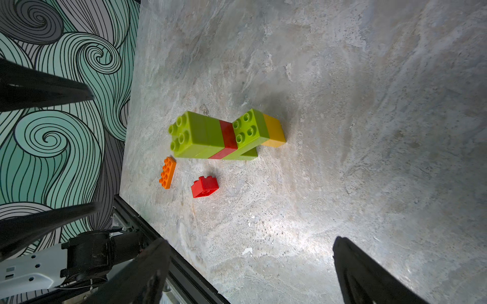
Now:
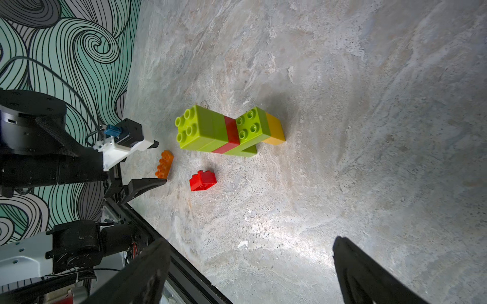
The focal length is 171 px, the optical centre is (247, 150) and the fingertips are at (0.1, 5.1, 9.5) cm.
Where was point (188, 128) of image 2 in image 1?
[181, 136]
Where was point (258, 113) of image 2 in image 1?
[254, 115]
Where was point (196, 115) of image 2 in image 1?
[188, 122]
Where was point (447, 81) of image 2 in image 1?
[461, 67]
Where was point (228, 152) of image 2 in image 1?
[226, 158]
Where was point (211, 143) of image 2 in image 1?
[206, 150]
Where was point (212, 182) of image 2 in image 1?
[214, 188]
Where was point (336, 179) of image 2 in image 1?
[342, 181]
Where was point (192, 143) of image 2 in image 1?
[186, 151]
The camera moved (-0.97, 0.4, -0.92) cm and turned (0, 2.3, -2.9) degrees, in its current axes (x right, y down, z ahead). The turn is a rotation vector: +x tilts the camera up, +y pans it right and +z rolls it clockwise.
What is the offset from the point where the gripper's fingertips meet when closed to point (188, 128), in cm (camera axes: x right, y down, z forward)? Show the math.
In image 1: (181, 136)
Lens distortion: small
With the camera's turn undone = (181, 136) rotated by (0, -2.3, 2.9) degrees = (174, 132)
Disparity in x = 174 - 188 = -14 px
Pixels from centre = 174 - 247 = -73 px
Depth = (focal length * move right - pixels from centre * move ahead) / disparity = (171 * (-0.97) - (-73) * (-0.92)) / (-14) = (-165.87 - 67.16) / (-14) = -233.03 / (-14) = 16.6 cm
Right of the camera = (x - centre x) * depth / focal length = (188 - 247) * 16.6 / 171 = -5.7 cm
Down from the camera = (y - centre y) * depth / focal length = (128 - 150) * 16.6 / 171 = -2.1 cm
Offset = (right, down, depth) - fingertips = (-5.7, -2.1, 16.6) - (0.1, 5.1, 9.5) = (-5.8, -7.2, 7.1) cm
If I closed now, would that point be between the fingertips? no
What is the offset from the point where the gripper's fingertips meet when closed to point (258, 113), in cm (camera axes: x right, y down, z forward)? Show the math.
In image 1: (254, 115)
Lens distortion: small
With the camera's turn undone = (254, 115) rotated by (0, -2.3, 2.9) degrees = (249, 115)
Disparity in x = 249 - 258 = -9 px, too small to triangulate
Depth: about 18.8 cm
Right of the camera: about 1.1 cm
Down from the camera: about -3.8 cm
Offset = (right, down, depth) - fingertips = (1.1, -3.8, 18.8) - (0.1, 5.1, 9.5) = (1.0, -8.9, 9.3) cm
If I closed now, would that point be between the fingertips? no
